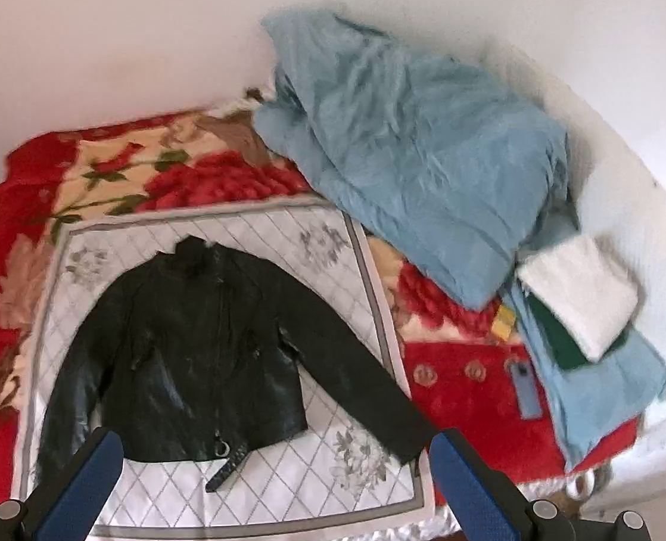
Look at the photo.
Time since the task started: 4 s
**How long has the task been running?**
4 seconds

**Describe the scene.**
A black jacket lies on a pale cloth with a diamond pattern, on top of a red and cream floral blanket. A large crumpled blue cloth is at the upper right, with a white folded cloth and a dark green item near the right edge. Two gripper fingers show at the bottom of the view.

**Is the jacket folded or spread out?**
Spread out flat

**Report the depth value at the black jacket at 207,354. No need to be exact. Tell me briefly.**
Roughly 69 cm from the viewpoint.

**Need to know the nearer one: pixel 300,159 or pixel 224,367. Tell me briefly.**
Pixel 224,367, it seems.

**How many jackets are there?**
There is one jacket.

